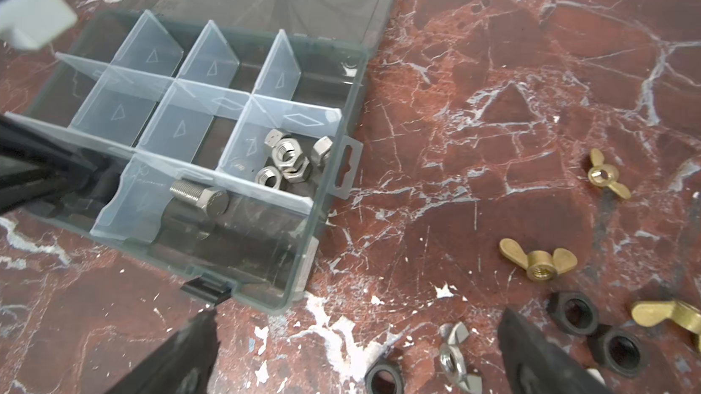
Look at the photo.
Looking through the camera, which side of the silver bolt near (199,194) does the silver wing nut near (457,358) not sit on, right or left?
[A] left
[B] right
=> [A] left
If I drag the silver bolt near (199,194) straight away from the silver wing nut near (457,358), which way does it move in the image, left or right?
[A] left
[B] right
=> [A] left
